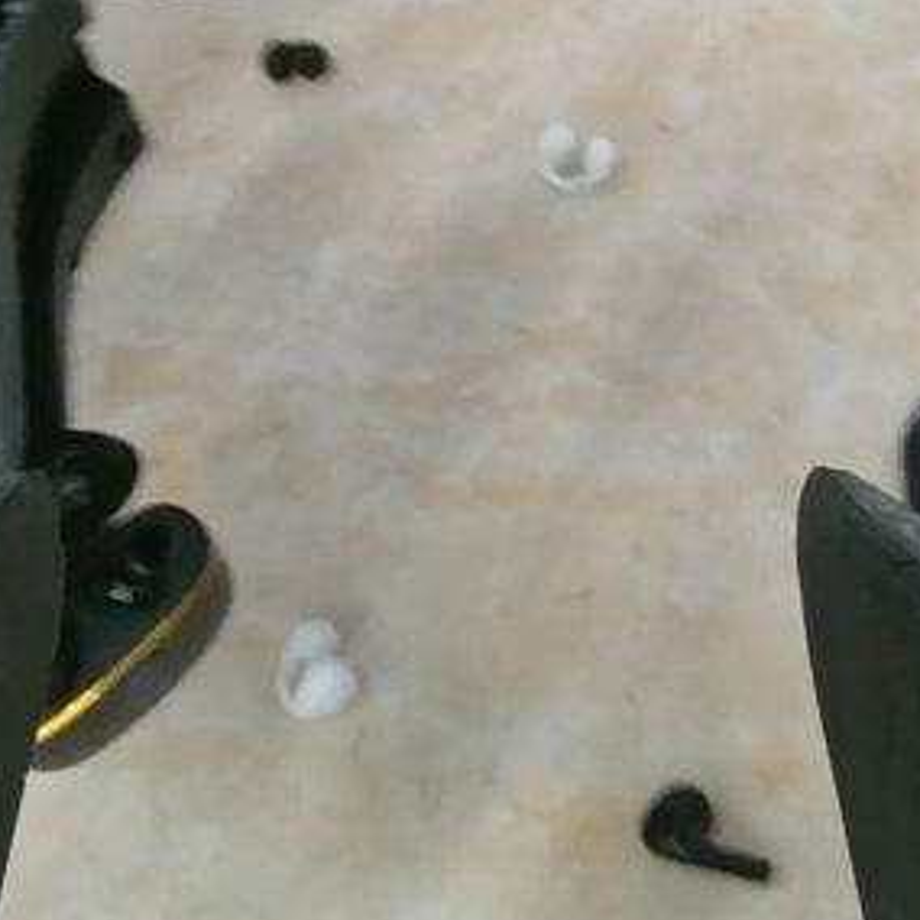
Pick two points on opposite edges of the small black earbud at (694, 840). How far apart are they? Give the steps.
Physical span ≈ 2.3 cm
Endpoints: (654, 800), (729, 875)
Span in the image = √((729 − 654)² + (875 − 800)²) = 106 px
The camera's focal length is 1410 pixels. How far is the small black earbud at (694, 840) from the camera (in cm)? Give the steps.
Distance = focal length × physical span / span in the image = 1410 × 2.3 / 106 = 30.6 cm
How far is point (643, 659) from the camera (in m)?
0.363
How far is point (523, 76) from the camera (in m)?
0.524
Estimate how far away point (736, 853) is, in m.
0.320
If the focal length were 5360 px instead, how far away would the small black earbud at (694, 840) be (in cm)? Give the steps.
Distance = focal length × physical span / span in the image = 5360 × 2.3 / 106 = 116.3 cm
